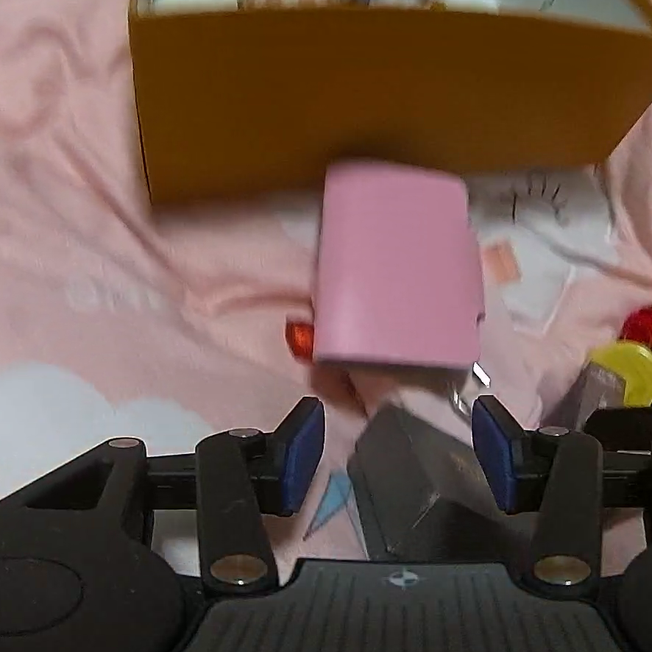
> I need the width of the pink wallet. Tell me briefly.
7.5 cm
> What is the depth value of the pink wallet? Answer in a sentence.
The pink wallet sits about 23.7 cm away.
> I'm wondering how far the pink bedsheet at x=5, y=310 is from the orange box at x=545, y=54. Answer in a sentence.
It's about 24.8 cm.
